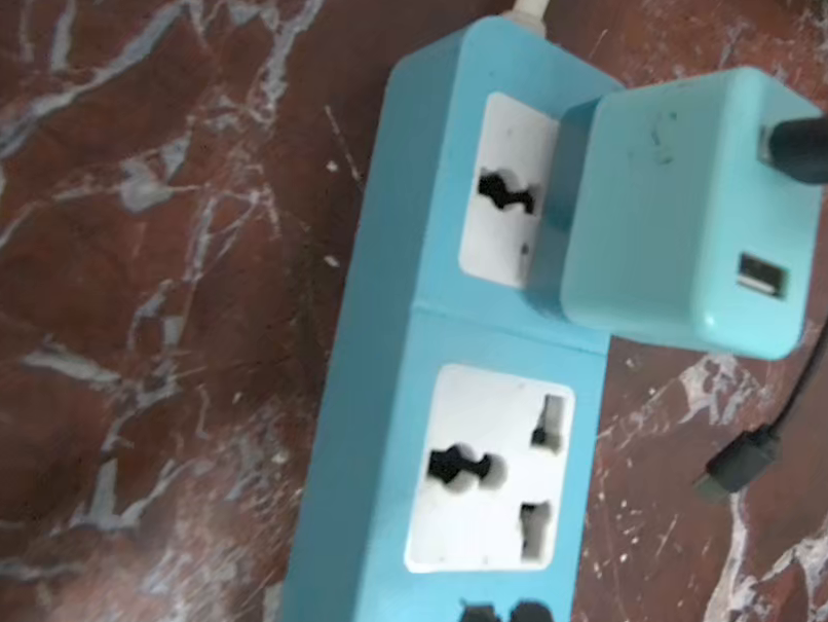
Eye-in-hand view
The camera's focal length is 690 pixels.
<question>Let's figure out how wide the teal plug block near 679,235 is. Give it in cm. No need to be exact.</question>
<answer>5 centimeters</answer>
